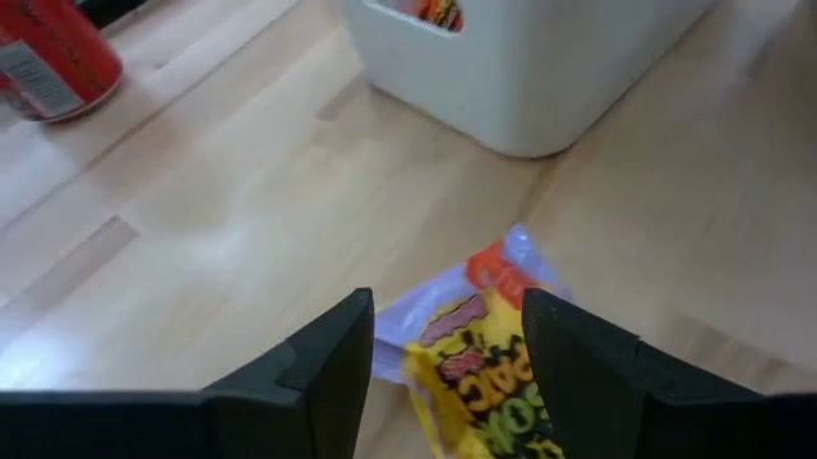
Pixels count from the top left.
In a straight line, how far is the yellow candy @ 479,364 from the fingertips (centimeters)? 2.2 centimeters
